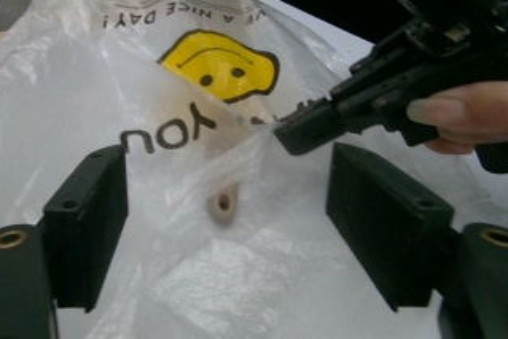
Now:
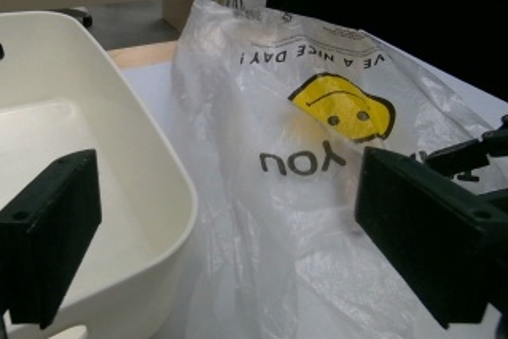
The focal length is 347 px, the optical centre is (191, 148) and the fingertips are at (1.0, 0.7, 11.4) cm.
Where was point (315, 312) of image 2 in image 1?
[164, 331]
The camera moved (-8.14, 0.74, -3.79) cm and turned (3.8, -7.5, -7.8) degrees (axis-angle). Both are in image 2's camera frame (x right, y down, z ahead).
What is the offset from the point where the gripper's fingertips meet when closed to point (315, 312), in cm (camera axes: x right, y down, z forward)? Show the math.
Match in image 1: (164, 331)
Lens distortion: small
Corrected for the turn = (164, 331) rotated by (-3.8, 7.5, 7.8) degrees = (182, 358)
Disparity in x = 182 − 315 = -133 px
Pixels from centre = 182 − 191 = -9 px
Depth = (focal length × move right − pixels from centre × move ahead) / disparity = (347 × (-8.14) − (-9) × (-3.79)) / (-133) = (-2824.58 − 34.11) / (-133) = -2858.69 / (-133) = 21.5 cm
Right of the camera = (x − centre x) × depth / focal length = (315 − 191) × 21.5 / 347 = 7.7 cm
Down from the camera = (y − centre y) × depth / focal length = (312 − 148) × 21.5 / 347 = 10.2 cm
Offset = (right, down, depth) − fingertips = (7.7, 10.2, 21.5) − (1.0, 0.7, 11.4) = (6.7, 9.5, 10.1) cm
If I closed now, would that point be between the fingertips? no
